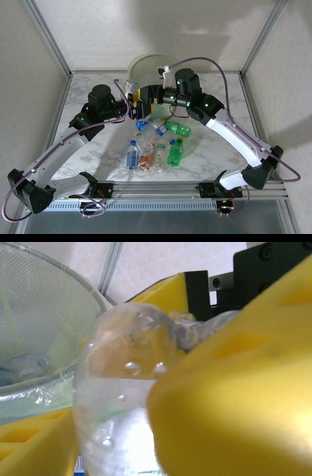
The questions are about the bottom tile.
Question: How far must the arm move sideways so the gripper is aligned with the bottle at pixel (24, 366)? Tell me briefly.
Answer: It comes to 279mm to the left.

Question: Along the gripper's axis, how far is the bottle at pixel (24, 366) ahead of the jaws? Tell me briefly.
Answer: Roughly 260mm ahead of the tips.

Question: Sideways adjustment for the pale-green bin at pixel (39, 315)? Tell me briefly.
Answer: Just about 210mm to the left.

